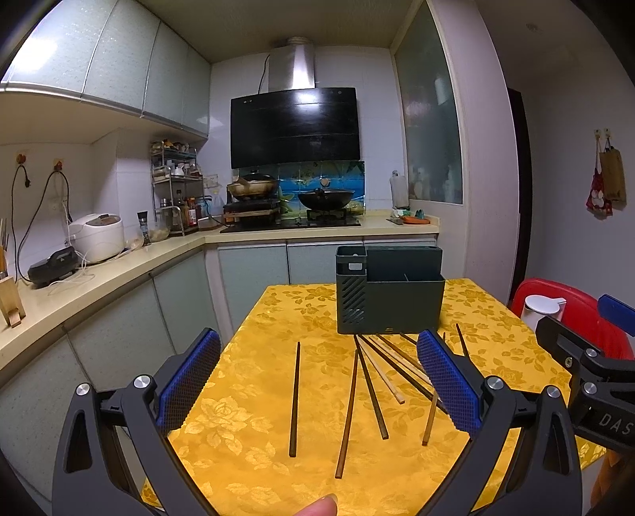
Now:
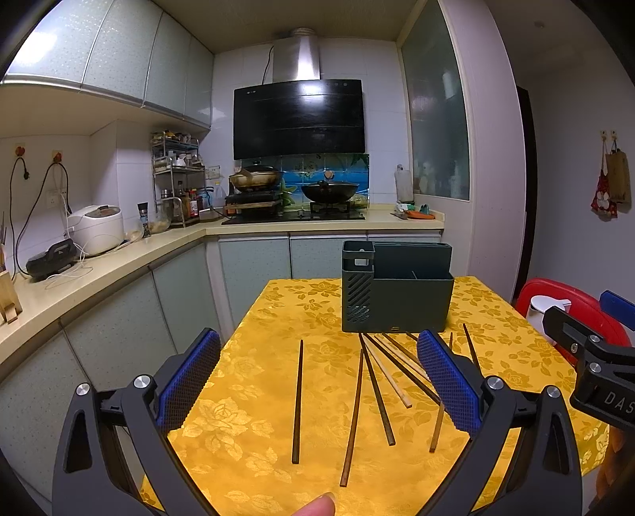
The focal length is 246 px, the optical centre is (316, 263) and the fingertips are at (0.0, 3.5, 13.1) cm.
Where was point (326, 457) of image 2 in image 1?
[324, 450]
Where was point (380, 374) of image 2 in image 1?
[374, 373]
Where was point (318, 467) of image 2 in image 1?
[315, 460]
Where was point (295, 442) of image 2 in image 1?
[292, 437]
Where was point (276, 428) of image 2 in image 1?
[275, 424]
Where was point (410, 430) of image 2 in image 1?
[404, 425]
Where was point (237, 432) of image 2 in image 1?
[237, 428]
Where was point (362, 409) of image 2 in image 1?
[357, 406]
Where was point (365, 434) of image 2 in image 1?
[360, 429]
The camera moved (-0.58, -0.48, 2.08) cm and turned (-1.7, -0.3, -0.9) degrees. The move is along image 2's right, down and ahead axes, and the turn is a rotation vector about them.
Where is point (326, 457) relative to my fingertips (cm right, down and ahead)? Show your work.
In image 1: (324, 450)
Lens distortion: too large to triangulate
Depth by eye ≈ 20.9 cm
Right of the camera ≈ 1.1 cm
Down from the camera ≈ 21.5 cm
Offset = (right, down, depth) - fingertips = (1.1, 21.5, 20.9) - (0.0, 3.5, 13.1) = (1.1, 18.0, 7.8) cm
Would the fingertips close on that exact spot? no
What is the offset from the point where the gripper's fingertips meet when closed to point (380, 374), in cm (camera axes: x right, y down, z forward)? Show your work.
In image 1: (374, 373)
Lens distortion: too large to triangulate
Depth by eye ≈ 34.0 cm
Right of the camera ≈ 9.7 cm
Down from the camera ≈ 17.0 cm
Offset = (right, down, depth) - fingertips = (9.7, 17.0, 34.0) - (0.0, 3.5, 13.1) = (9.7, 13.5, 20.9) cm
Would the fingertips close on that exact spot? no
